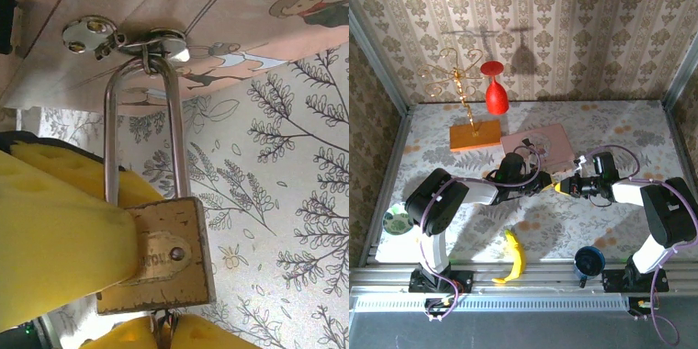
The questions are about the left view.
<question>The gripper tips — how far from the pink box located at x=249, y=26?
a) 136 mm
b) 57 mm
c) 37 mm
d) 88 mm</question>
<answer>d</answer>
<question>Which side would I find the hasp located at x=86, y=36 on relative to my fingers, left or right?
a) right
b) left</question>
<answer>b</answer>
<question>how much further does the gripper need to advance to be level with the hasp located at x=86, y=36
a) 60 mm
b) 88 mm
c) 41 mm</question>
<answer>c</answer>
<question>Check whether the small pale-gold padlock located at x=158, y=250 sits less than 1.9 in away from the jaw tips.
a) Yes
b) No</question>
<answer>a</answer>
